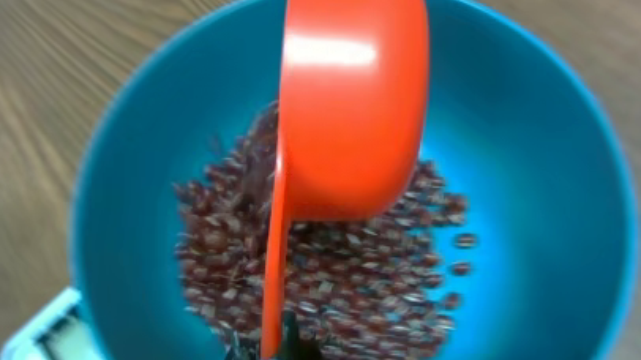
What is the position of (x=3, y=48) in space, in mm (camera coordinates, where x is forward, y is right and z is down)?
(332, -214, -89)

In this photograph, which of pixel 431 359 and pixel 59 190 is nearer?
pixel 431 359

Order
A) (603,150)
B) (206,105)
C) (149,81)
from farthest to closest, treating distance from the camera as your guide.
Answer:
(206,105) → (149,81) → (603,150)

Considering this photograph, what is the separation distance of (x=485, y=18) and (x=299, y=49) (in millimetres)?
103

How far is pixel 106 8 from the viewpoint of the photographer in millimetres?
342

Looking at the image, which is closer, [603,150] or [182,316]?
[603,150]

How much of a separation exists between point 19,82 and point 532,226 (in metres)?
0.309

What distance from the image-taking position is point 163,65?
0.186 meters

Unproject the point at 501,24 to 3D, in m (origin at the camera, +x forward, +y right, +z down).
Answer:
(0.177, 0.061, -0.053)

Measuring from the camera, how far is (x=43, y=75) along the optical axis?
0.318 metres

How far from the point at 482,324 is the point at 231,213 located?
106 millimetres

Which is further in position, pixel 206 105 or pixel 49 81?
pixel 49 81

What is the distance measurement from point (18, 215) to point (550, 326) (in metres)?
0.265

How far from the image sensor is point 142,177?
192 millimetres

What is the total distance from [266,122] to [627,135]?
19.0cm

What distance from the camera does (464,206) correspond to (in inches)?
8.44

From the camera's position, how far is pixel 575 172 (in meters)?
0.167

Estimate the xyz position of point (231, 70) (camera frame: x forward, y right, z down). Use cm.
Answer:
(20.7, -3.7, -4.5)

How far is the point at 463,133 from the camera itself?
0.213m

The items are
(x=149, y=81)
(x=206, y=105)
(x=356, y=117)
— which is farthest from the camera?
(x=206, y=105)

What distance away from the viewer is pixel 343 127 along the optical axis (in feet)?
0.336

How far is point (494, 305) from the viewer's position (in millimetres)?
194

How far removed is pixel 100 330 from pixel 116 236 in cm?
4.1
